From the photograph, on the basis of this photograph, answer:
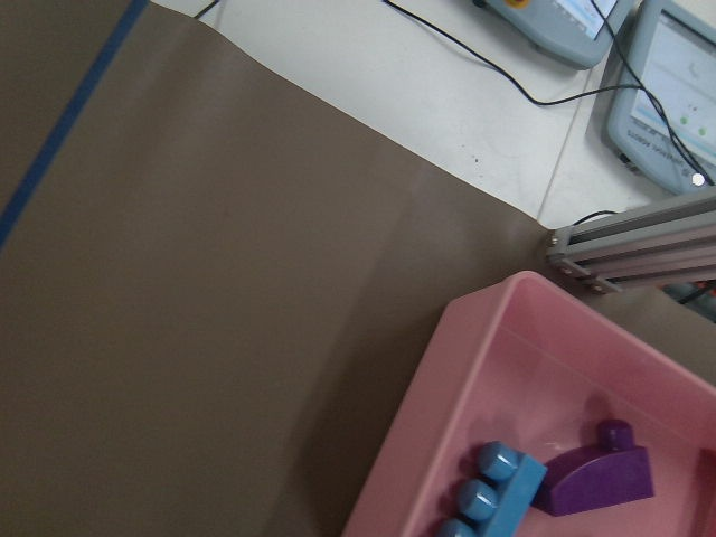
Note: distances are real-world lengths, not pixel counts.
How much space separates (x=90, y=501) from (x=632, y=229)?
1.332 ft

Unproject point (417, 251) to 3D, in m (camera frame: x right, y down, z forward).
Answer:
(0.047, -0.016, 0.415)

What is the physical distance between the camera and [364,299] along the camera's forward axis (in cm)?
39.8

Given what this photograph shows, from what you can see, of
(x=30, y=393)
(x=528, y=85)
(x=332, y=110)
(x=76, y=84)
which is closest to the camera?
(x=30, y=393)

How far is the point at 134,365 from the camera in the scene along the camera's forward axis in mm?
349

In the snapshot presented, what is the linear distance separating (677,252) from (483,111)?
0.296 m

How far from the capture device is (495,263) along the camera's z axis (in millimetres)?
432

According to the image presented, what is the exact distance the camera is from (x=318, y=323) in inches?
15.22

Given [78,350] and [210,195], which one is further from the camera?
[210,195]

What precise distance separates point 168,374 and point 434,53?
0.430m

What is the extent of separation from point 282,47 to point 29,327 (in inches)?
13.64

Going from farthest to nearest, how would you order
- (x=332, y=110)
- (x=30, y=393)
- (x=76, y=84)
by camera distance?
(x=332, y=110), (x=76, y=84), (x=30, y=393)

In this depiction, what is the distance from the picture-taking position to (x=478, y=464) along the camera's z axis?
0.392 metres

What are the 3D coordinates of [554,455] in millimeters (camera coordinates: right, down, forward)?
(160, 151, 425)

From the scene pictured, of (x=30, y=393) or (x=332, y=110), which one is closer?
(x=30, y=393)

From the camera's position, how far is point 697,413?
397 millimetres

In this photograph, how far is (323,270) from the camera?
0.393 metres

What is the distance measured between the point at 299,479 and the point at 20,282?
0.748 ft

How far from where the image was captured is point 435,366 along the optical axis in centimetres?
36.5

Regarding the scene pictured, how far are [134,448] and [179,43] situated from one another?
0.944 feet

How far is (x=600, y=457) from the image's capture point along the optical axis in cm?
40.3

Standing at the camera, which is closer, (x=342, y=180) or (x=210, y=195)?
(x=210, y=195)

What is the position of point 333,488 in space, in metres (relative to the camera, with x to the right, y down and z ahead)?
(-0.018, 0.156, 0.375)
